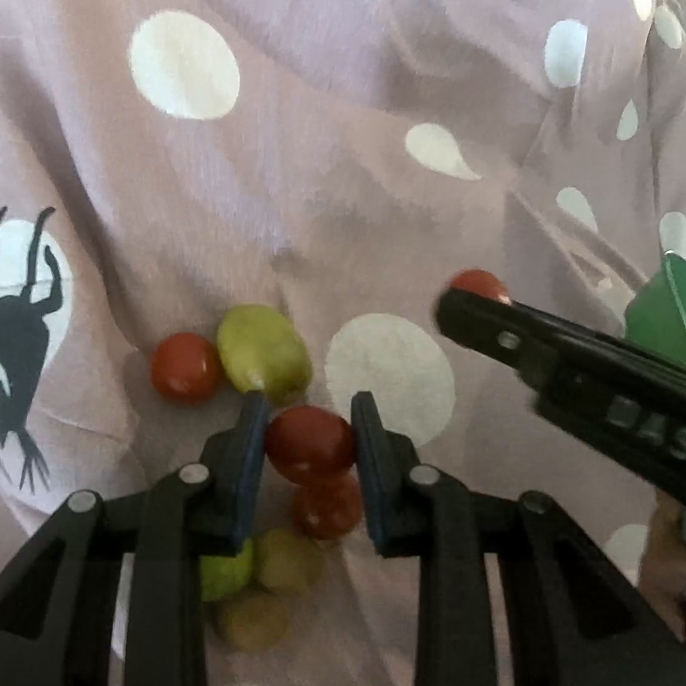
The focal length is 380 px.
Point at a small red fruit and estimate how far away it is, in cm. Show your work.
Position in the image: (187, 374)
Endpoints: (186, 332), (186, 404)
Span in the image = 404 − 332 = 72 px
True span ≈ 2.8 cm
Depth = focal length × true span ÷ span in the image = 380 × 2.8 ÷ 72 = 14.8 cm
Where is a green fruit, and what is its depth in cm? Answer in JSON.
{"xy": [225, 576], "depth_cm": 9.4}
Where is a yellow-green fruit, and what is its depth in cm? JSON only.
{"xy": [262, 351], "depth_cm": 14.1}
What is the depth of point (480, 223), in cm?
23.1
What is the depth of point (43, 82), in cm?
10.9
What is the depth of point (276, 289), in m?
0.18
